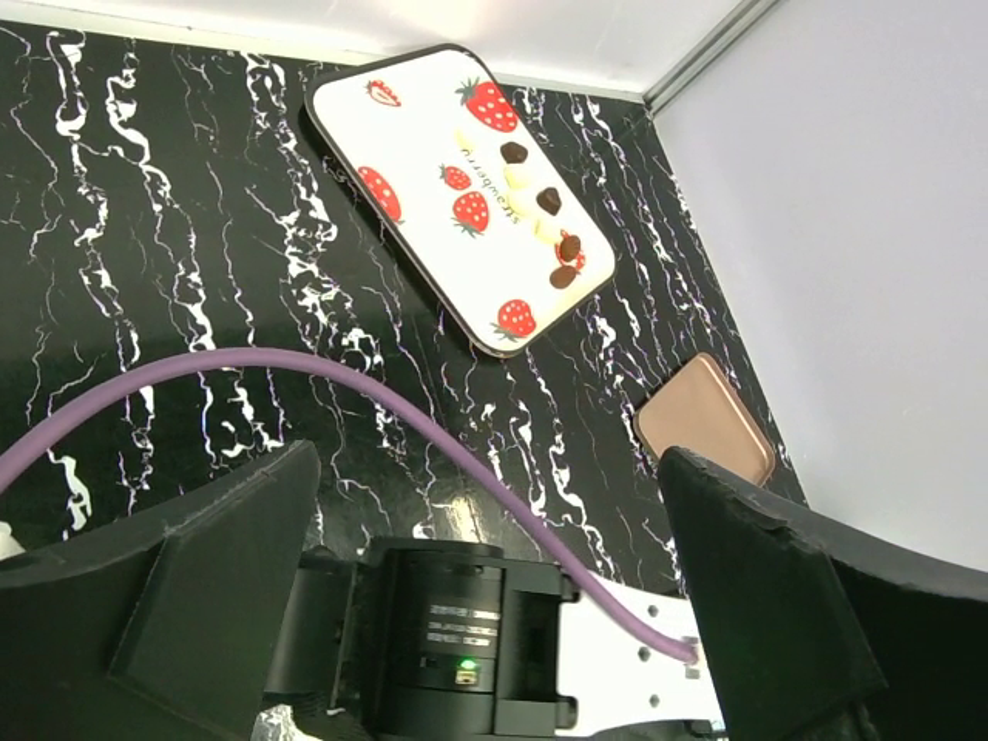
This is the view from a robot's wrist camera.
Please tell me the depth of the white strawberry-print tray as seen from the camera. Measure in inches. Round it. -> about 27 in
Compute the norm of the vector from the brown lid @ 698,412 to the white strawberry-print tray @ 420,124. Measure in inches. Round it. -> about 19 in
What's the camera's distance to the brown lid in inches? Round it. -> about 31 in
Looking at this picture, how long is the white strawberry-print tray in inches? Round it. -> about 14 in
